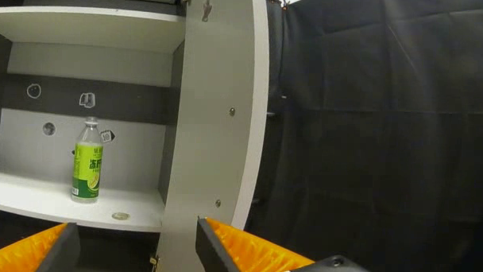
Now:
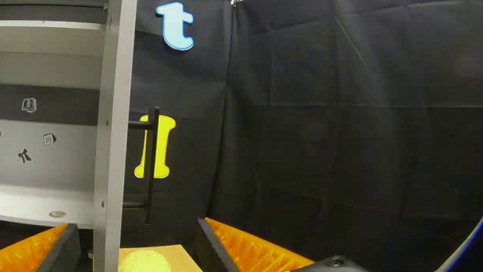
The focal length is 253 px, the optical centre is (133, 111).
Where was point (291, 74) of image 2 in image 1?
[344, 78]
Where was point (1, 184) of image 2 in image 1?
[52, 183]
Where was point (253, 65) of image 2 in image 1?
[306, 69]
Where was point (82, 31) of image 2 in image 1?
[156, 22]
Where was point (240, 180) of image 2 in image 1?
[289, 185]
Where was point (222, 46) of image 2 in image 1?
[274, 49]
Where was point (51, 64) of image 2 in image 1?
[112, 59]
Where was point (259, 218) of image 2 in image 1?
[305, 224]
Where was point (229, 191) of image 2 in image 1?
[280, 197]
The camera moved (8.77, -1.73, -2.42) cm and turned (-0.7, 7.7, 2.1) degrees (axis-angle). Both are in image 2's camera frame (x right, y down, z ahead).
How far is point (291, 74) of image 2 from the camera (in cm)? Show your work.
Same point in image 1: (344, 78)
Lens distortion: too large to triangulate
Estimated depth ≈ 85.1 cm
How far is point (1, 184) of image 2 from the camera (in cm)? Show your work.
Same point in image 1: (52, 183)
Lens distortion: too large to triangulate
Estimated depth ≈ 64.7 cm
